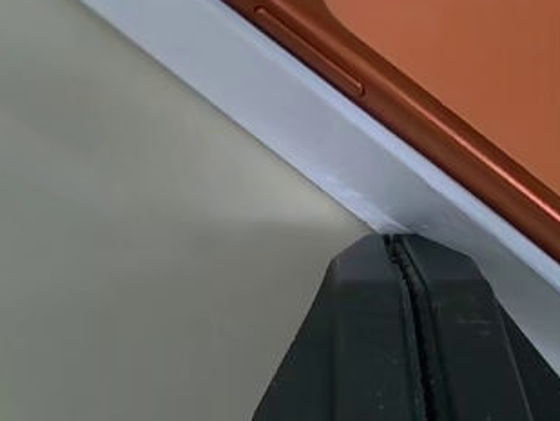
Measure the white box near (202, 49) to the spot at (457, 347), straight line. In centimeters, please. Leave out the unit.

5.0

Does the spot at (457, 347) appear closer to the camera than the spot at (194, 53) in this picture?

yep

Of the spot at (461, 378) and the spot at (533, 118), which lies nearer to the camera?

spot at (461, 378)

depth from camera for the white box near (202, 49)
In centimeters, please. Leave out the unit.

9.2

The spot at (530, 167) is how far from the spot at (75, 254) in centimeters? Leave out the unit.

5.9

Depth reading at the spot at (125, 314) in centimeters? Leave out the unit.

9.6

What's the range from the camera to the spot at (75, 254) in centimeters? Leave out the unit.

9.6

What's the depth of the spot at (530, 167) in this frame in centimeters? Leave out the unit.

8.4

